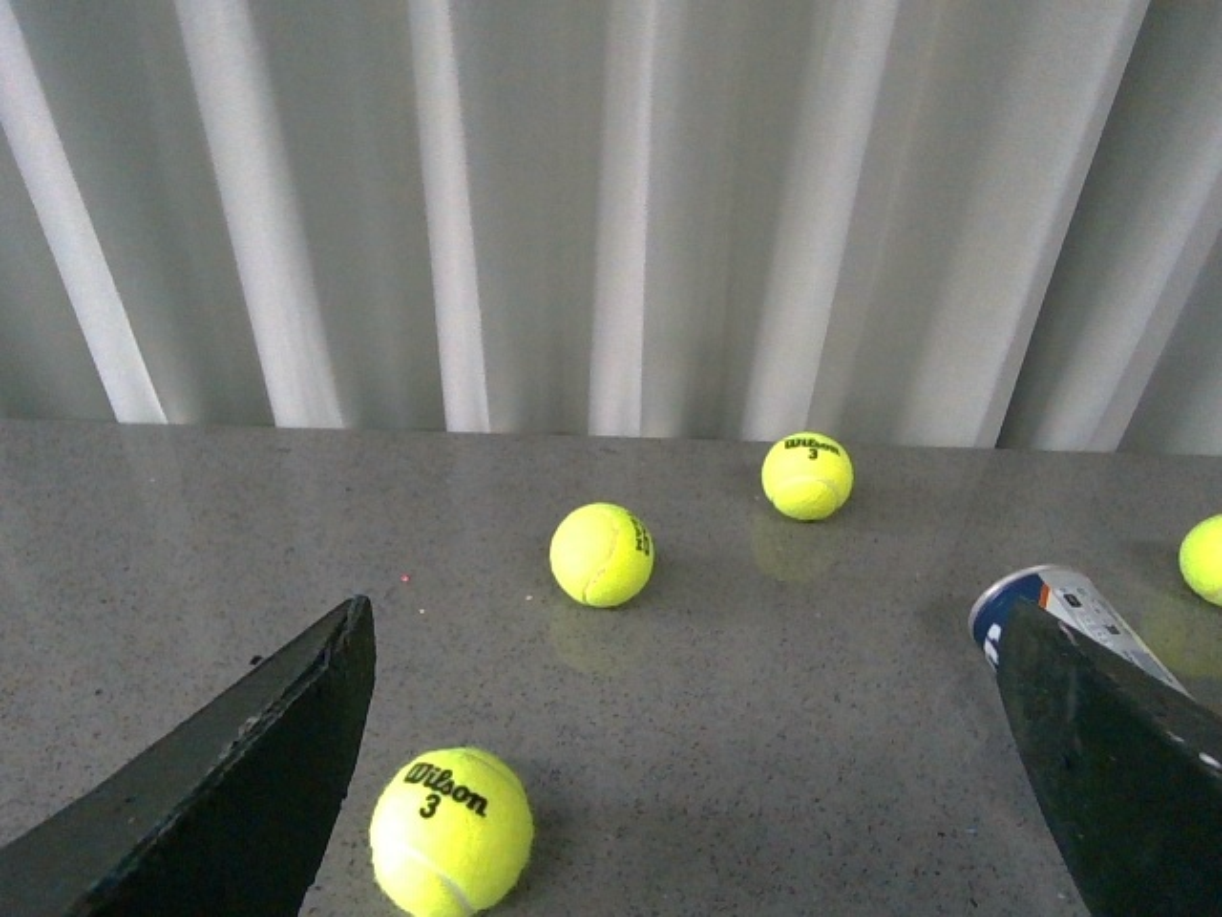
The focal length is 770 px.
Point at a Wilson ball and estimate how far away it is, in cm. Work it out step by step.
Location: (453, 831)
Edge pixels: (369, 831), (535, 831)
Size in pixels = 535 - 369 = 166 px
True size: about 6.9 cm
Depth = focal length * true size / size in pixels = 770 * 6.9 / 166 = 32.0 cm
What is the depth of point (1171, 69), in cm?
55.4
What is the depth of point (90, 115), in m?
0.556
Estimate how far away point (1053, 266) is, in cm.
62.0
